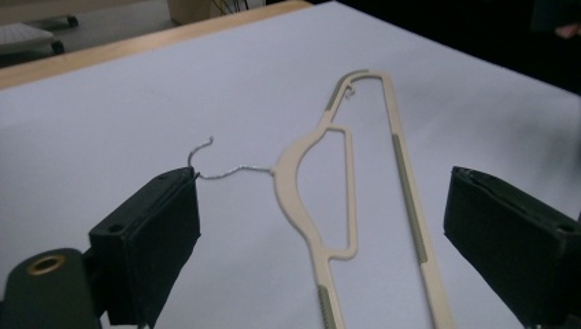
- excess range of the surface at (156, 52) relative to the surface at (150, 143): 0.122m
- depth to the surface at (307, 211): 0.244m
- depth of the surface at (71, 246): 0.208m
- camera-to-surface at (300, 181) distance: 0.266m
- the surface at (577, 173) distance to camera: 0.301m
